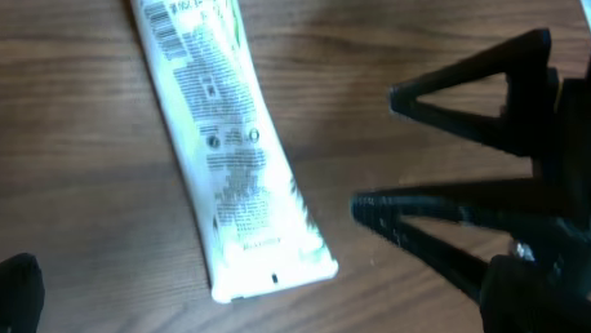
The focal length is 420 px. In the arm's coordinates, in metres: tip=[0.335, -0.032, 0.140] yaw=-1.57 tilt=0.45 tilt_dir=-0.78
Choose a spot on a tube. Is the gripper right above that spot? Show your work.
Tube: pixel (263, 245)
Going straight down, the gripper lands at: (169, 153)
Gap right in the picture ~ 0.046 m
Gap up in the picture ~ -0.049 m
Picture right, in the arm's axes = (cos(yaw), sin(yaw)) = (cos(-1.57), sin(-1.57)) = (0.001, -1.000)
Picture up, in the arm's axes = (-sin(yaw), cos(yaw)) = (1.000, 0.001)
Move = gap right * picture right + gap up * picture up = 0.046 * (0.001, -1.000) + (-0.049) * (1.000, 0.001) = (-0.049, -0.046) m
New position = tip + move = (0.335, -0.032) + (-0.049, -0.046) = (0.286, -0.078) m
Length of the move = sqrt((-0.049)**2 + (-0.046)**2) = 0.067 m
Lined up (within 0.02 m)? 0.067 >= 0.02, so no
